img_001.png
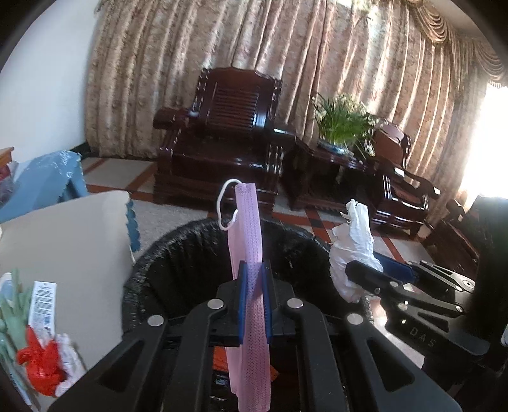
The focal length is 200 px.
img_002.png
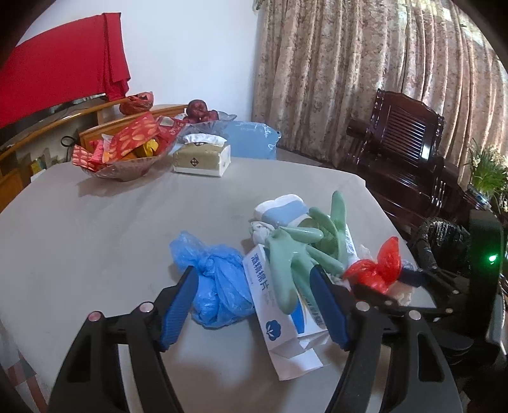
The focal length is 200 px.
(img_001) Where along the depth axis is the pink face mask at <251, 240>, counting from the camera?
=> 5.0 in
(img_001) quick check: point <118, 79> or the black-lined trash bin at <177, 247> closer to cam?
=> the black-lined trash bin at <177, 247>
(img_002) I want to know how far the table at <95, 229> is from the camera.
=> 9.9 in
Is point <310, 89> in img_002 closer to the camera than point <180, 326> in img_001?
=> nope
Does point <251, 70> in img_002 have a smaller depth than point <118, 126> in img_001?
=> nope
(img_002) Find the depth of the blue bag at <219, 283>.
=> 6.7 in
